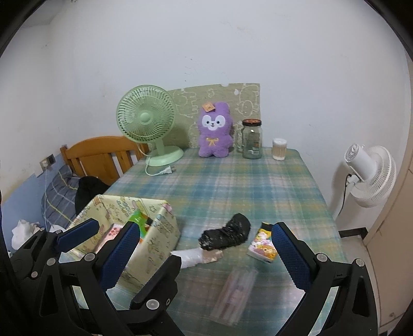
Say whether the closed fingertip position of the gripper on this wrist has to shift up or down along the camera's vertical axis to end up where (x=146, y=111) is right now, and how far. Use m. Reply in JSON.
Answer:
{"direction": "up", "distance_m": 0.255}

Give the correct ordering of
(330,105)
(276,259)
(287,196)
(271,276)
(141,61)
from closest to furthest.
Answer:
(271,276) → (276,259) → (287,196) → (330,105) → (141,61)

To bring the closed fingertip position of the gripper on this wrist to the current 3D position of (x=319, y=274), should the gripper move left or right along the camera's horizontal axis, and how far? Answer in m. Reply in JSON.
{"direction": "right", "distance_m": 0.053}

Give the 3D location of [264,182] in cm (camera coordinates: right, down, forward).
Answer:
(17.5, 1.3, 44.8)

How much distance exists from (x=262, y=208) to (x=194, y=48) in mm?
637

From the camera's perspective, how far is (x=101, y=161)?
88.9 cm

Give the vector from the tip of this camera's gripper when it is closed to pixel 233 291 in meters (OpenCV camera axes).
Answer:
(0.041, 0.134, 0.062)

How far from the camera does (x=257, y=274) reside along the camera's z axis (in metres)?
0.226

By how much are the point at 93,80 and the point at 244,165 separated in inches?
36.80

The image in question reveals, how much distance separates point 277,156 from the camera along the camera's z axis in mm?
547

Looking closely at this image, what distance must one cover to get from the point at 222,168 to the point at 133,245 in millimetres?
468

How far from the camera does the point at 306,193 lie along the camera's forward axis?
37.6 centimetres

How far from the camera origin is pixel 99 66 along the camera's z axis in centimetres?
56.4

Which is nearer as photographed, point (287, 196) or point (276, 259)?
point (276, 259)

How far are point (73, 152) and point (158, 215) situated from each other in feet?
3.960

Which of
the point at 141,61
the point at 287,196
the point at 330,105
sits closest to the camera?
the point at 287,196

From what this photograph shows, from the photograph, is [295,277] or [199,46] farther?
[199,46]

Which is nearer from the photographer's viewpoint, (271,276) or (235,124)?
(271,276)

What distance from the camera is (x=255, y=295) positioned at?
19.4 cm

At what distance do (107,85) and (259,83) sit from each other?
0.753m

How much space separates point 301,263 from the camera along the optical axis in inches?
2.57

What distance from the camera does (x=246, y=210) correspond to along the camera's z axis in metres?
0.364

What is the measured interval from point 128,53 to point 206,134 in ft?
1.893

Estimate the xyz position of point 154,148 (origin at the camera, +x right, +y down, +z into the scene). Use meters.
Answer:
(-0.263, -0.152, 0.782)

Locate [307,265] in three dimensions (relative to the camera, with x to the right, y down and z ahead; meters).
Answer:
(0.053, 0.045, 0.060)

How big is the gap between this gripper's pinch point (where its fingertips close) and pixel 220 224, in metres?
0.221

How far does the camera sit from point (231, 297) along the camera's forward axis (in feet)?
0.601
